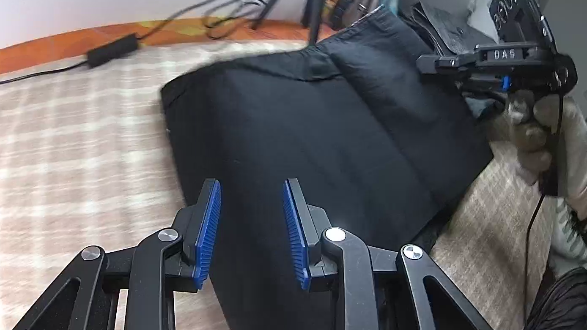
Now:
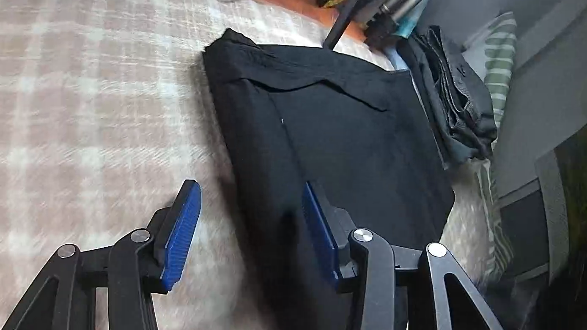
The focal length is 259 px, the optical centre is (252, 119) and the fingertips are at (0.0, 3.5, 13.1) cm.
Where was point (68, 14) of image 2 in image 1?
[109, 84]
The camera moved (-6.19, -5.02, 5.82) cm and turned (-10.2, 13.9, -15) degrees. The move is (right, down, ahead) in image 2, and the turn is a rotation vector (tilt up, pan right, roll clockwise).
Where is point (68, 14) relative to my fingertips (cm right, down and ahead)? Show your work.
Match in image 1: (109, 84)
Lens distortion: too large to triangulate
Estimated depth: about 12.8 cm
Right of the camera: about -12.1 cm
Down from the camera: about -6.9 cm
From the fingertips = (right, down, depth) - fingertips = (-12.1, -6.9, 12.8) - (0.0, 3.5, 13.1) = (-12.1, -10.4, -0.3) cm
Is that point where the fingertips would close? no
